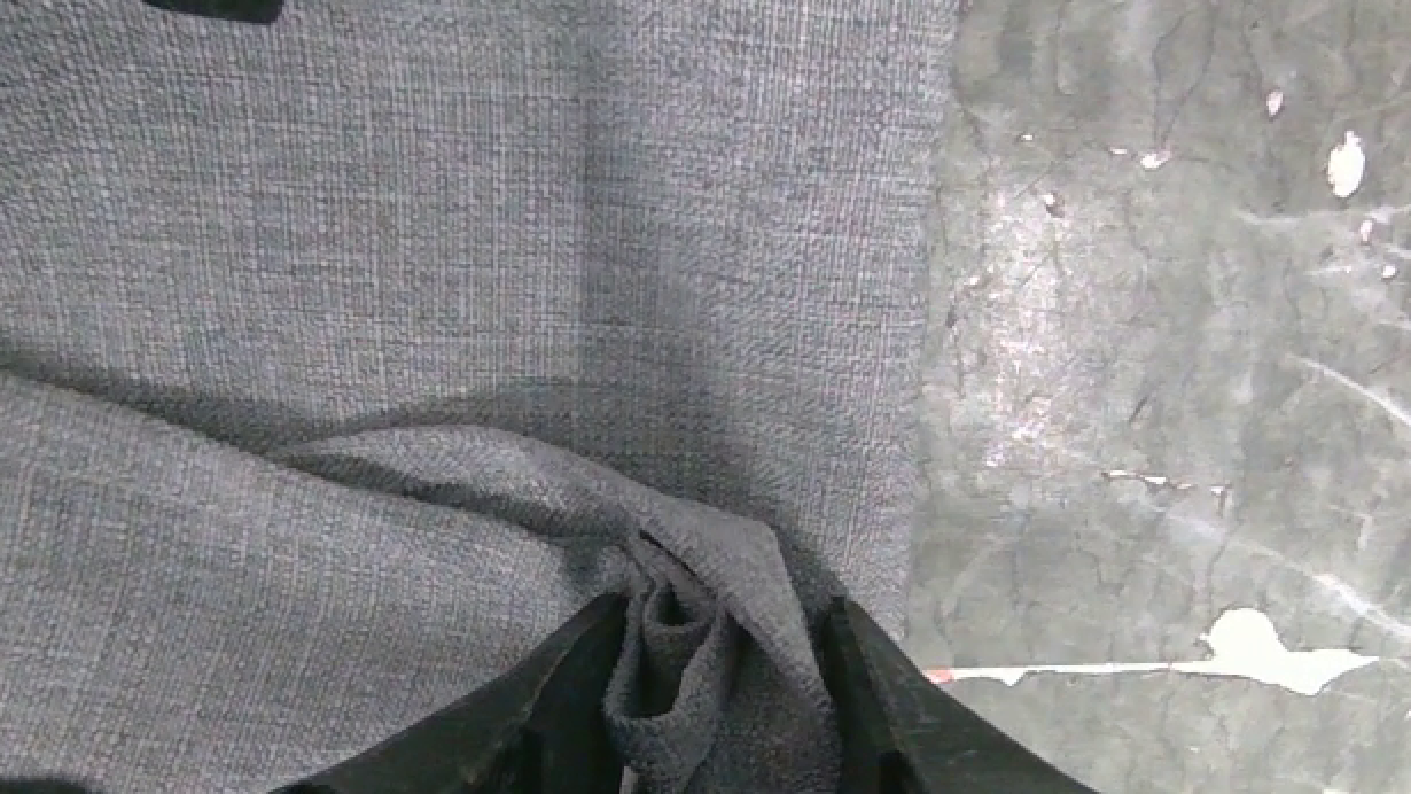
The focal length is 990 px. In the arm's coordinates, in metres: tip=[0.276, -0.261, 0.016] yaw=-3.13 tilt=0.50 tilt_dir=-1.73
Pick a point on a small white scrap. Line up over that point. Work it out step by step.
Small white scrap: at (1347, 157)
Going straight down, the gripper lands at: (727, 613)
Offset right in the picture ~ 0.088 m
Offset up in the picture ~ 0.065 m
Picture right, in the arm's axes = (cos(yaw), sin(yaw)) = (cos(-3.13), sin(-3.13)) = (-1.000, -0.012)
Picture up, in the arm's axes = (-sin(yaw), cos(yaw)) = (0.012, -1.000)
Move = offset right * picture right + offset up * picture up = 0.088 * (-1.000, -0.012) + 0.065 * (0.012, -1.000) = (-0.087, -0.066) m
Target = tip + move = (0.276, -0.261) + (-0.087, -0.066) = (0.189, -0.327) m
Length of the move = sqrt((-0.087)**2 + (-0.066)**2) = 0.109 m
Lined up before moving (within 0.02 m)? 0.109 >= 0.02, so no
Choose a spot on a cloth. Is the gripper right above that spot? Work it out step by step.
Cloth: at (361, 324)
Going straight down, the gripper lands at: (727, 613)
Offset right in the picture ~ -0.047 m
Offset up in the picture ~ 0.044 m
Picture right, in the arm's axes = (cos(yaw), sin(yaw)) = (cos(-3.13), sin(-3.13)) = (-1.000, -0.012)
Picture up, in the arm's axes = (-sin(yaw), cos(yaw)) = (0.012, -1.000)
Move = offset right * picture right + offset up * picture up = -0.047 * (-1.000, -0.012) + 0.044 * (0.012, -1.000) = (0.048, -0.043) m
Target = tip + move = (0.276, -0.261) + (0.048, -0.043) = (0.324, -0.304) m
Length of the move = sqrt(0.048**2 + (-0.043)**2) = 0.064 m
Lined up (within 0.02 m)? 0.064 >= 0.02, so no
